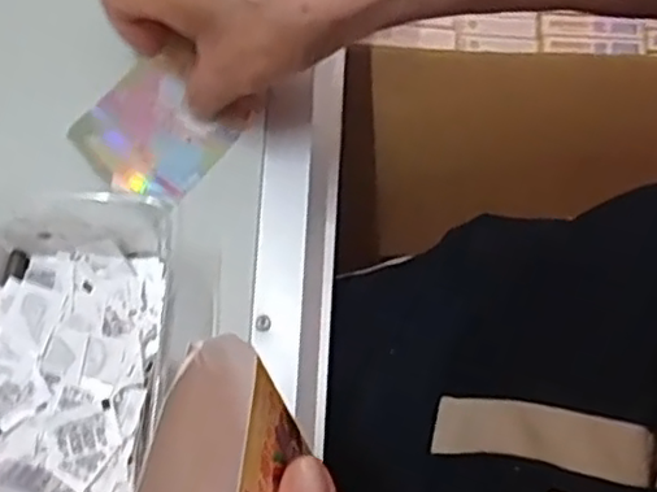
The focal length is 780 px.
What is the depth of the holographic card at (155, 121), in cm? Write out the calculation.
Endpoints: (88, 164), (182, 70)
Physical size ≈ 6.8 cm
Apparent size = √((182 − 88)² + (164 − 70)²) = 133 px
Distance = focal length × physical size / apparent size = 780 × 6.8 / 133 = 39.9 cm
